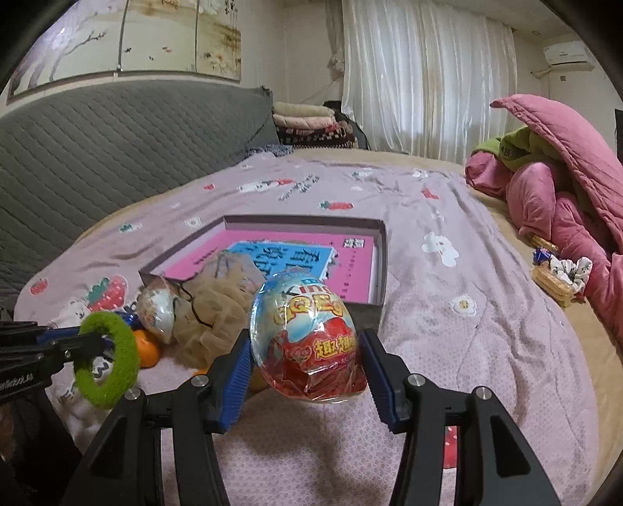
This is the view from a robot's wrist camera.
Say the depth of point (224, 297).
0.169 m
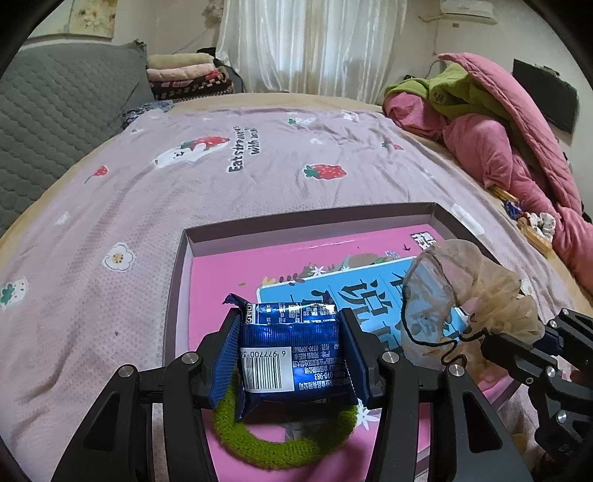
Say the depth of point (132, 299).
0.163 m
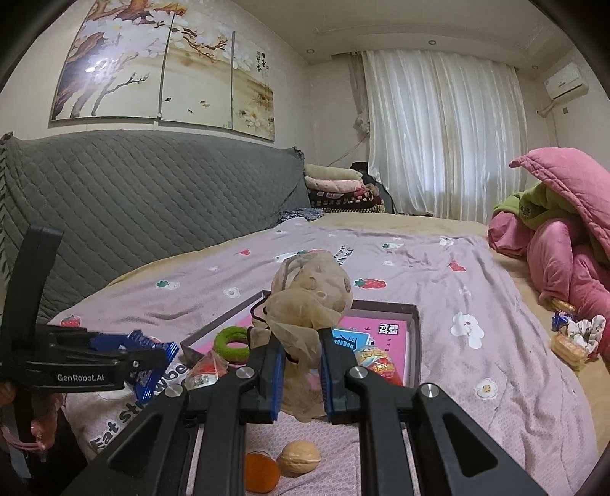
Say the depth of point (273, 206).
1.509 m
